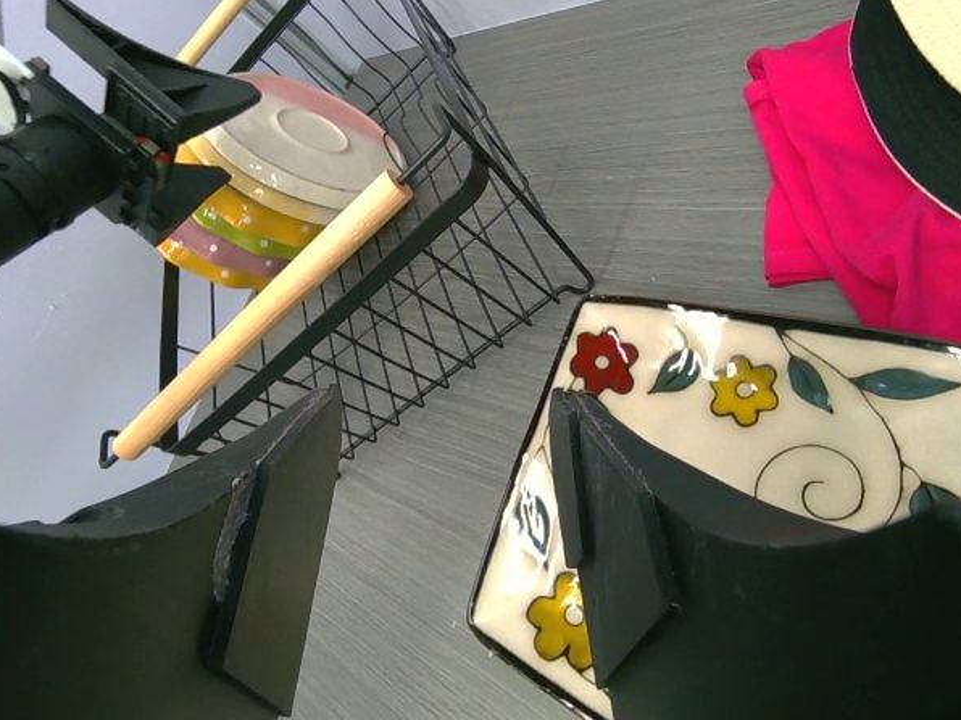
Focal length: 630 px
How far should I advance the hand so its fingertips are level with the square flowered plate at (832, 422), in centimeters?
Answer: 7 cm
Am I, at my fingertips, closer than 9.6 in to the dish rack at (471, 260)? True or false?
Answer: False
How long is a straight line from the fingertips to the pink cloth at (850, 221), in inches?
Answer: 11 in
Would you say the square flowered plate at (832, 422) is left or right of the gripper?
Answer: Right
